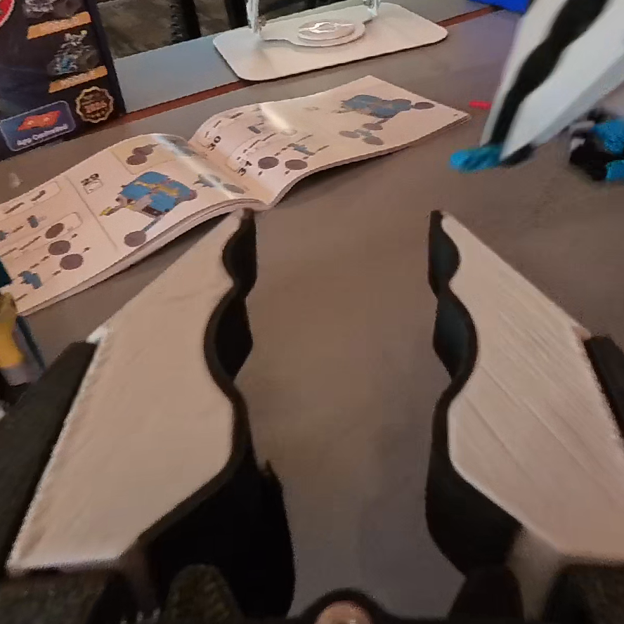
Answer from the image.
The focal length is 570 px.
| estimated depth of the spot at (173, 176) | 370mm |
| depth reading for the spot at (353, 346) | 269mm |
| depth at the spot at (164, 443) | 78mm |
| spatial distance the spot at (216, 270) to the spot at (609, 260) | 251mm |
| the spot at (182, 584) distance from viewpoint | 62mm |
| more remote of the spot at (596, 340) and the spot at (609, 260) | the spot at (609, 260) |
| camera range to the spot at (216, 270) | 110mm |
